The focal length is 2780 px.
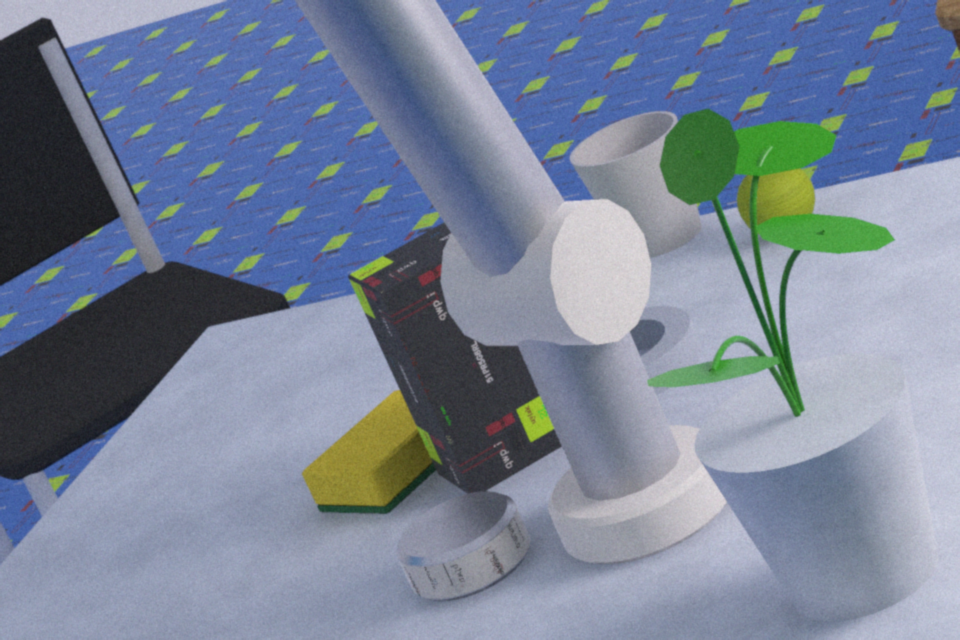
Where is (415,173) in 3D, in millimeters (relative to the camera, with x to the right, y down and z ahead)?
(-39, -88, 1679)

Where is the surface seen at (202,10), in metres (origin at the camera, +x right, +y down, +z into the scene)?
(-0.740, -0.826, 7.416)

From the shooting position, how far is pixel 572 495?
179.1cm

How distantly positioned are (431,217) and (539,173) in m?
3.465

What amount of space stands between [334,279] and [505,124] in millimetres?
3398

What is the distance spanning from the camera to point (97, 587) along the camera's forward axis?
2054 millimetres

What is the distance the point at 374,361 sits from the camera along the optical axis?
224.2cm

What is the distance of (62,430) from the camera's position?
11.493 ft

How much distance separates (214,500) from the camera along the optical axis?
2.115 m

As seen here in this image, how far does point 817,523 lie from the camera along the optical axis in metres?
1.547

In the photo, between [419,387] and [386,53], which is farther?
[419,387]

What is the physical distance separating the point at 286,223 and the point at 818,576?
395.3 centimetres

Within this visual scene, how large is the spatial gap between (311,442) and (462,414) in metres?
0.256

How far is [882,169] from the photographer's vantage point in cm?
448.2

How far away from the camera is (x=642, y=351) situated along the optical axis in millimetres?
2046

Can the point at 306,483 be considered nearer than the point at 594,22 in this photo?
Yes

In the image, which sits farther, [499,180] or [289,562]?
[289,562]

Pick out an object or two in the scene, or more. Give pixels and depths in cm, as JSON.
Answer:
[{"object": "box", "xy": [452, 372], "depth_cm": 190.7}, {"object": "cup", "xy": [637, 178], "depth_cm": 216.7}]
